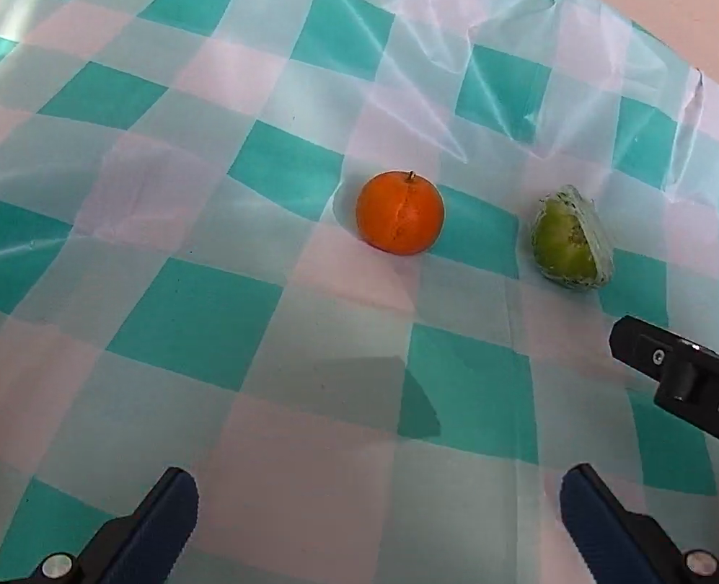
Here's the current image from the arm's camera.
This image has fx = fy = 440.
Question: At what distance from the camera does point x=34, y=461 appear? In inches, please. Answer in JSON.
Answer: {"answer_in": 4}

Question: At what distance from the camera does point x=332, y=408 appear? In inches, please. Answer in JSON.
Answer: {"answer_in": 6}

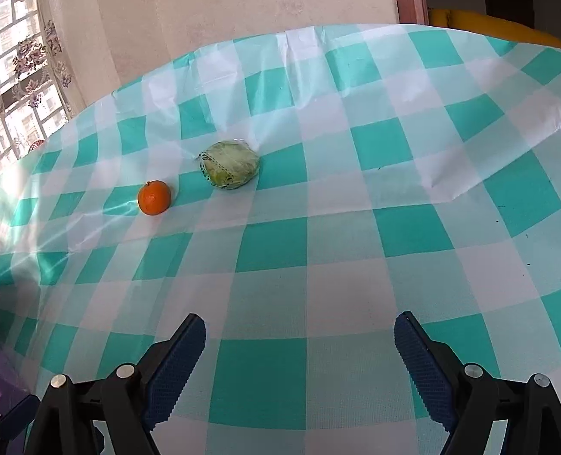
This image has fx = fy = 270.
Question: At what distance from the camera does point x=151, y=167 appear? In inches, please. Answer in JSON.
Answer: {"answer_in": 14}

Question: At what distance from the camera does point x=240, y=227 appear? In inches, please. Answer in JSON.
Answer: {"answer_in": 10}

